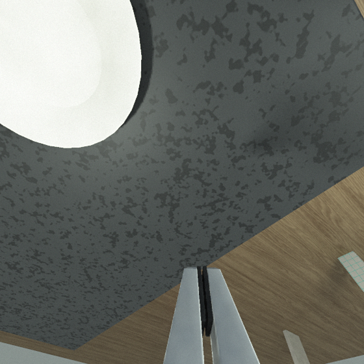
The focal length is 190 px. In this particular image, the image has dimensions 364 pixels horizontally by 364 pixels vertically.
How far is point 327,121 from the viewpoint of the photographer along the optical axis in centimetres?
16.3

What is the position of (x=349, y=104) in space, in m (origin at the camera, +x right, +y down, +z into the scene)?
(0.140, -0.064, 0.155)

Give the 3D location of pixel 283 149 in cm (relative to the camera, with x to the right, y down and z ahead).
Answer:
(9.7, -3.1, 17.8)

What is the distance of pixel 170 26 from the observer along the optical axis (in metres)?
0.13

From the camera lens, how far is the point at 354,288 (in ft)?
6.06

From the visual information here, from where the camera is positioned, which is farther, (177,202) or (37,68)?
(177,202)

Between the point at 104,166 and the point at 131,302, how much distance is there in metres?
0.28

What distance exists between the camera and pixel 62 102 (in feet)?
0.51

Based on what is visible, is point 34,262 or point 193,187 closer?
point 193,187

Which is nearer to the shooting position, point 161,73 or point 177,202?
point 161,73

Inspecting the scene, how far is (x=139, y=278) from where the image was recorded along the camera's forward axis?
0.982ft

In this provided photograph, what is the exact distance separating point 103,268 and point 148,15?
0.31 meters

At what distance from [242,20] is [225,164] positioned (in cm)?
11.0

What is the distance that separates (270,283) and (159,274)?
6.481 feet

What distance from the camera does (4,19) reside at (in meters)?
0.13

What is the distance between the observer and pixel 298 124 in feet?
0.54

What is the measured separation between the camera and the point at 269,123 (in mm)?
165
